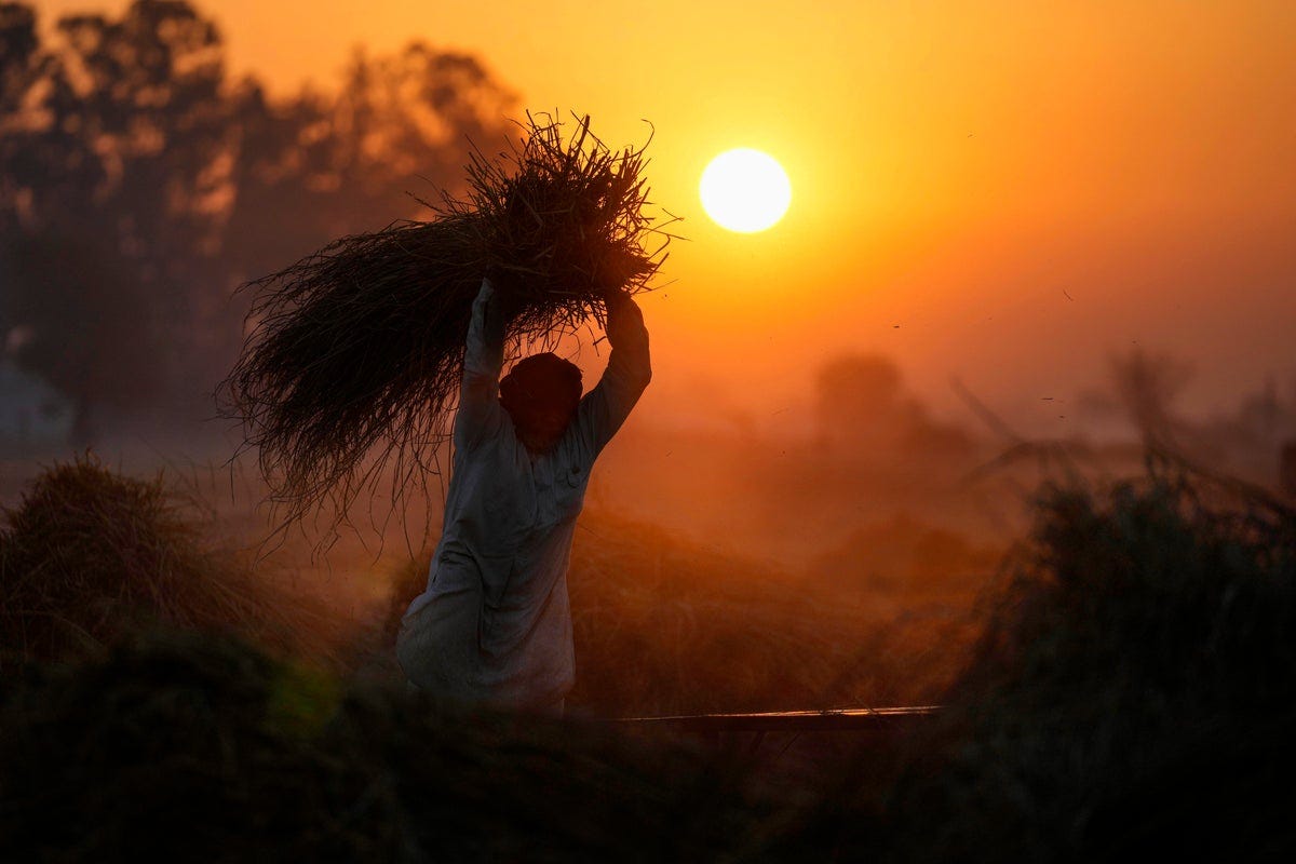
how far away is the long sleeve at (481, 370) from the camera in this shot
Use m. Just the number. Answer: 4.387
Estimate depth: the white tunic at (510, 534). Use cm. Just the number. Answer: 453.6
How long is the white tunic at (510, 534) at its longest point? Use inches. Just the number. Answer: 43.2
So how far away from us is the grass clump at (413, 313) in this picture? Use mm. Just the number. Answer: 4718
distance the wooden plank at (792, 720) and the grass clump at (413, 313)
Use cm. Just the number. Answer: 152.6
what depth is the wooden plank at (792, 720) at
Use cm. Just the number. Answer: 414.8
